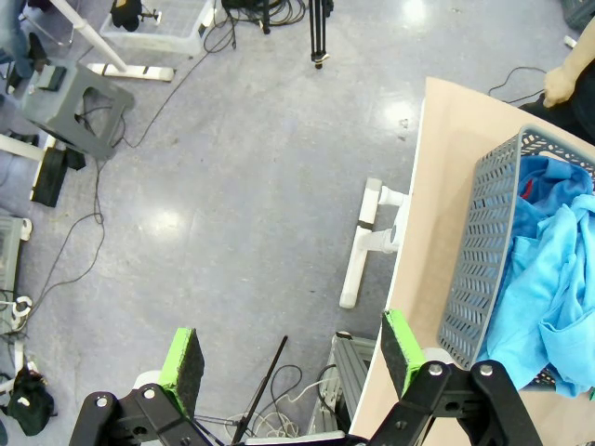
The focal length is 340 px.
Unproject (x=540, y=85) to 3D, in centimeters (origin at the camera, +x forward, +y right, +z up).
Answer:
(132.9, 128.7, 74.9)

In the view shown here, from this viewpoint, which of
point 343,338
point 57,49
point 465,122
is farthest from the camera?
point 57,49

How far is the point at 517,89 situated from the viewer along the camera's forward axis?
4.356 ft

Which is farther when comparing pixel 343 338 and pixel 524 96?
pixel 524 96

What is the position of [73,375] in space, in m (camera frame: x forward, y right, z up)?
(1.312, -1.129, -0.755)

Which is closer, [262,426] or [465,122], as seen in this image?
[465,122]

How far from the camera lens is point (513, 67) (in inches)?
52.49

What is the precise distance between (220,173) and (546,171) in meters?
1.173

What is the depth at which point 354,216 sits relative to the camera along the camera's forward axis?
1311mm

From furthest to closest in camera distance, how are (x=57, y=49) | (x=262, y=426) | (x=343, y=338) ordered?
(x=57, y=49) → (x=262, y=426) → (x=343, y=338)

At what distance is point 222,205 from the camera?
1.324 metres

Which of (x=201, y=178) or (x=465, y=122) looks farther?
(x=201, y=178)

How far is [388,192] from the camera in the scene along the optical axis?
49.85 inches

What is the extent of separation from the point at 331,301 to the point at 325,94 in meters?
0.851

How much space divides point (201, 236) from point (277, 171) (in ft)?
1.323

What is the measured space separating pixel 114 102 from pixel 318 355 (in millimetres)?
1373

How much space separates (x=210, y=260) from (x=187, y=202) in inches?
10.19

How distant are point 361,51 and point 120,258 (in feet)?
4.599

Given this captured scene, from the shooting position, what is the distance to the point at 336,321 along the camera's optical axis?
1300 mm

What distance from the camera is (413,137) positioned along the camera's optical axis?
132.1 cm

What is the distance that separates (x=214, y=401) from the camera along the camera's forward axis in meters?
1.296

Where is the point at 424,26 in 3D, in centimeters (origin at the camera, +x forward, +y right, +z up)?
(134.3, 61.5, 96.7)

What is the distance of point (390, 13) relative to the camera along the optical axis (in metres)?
1.347
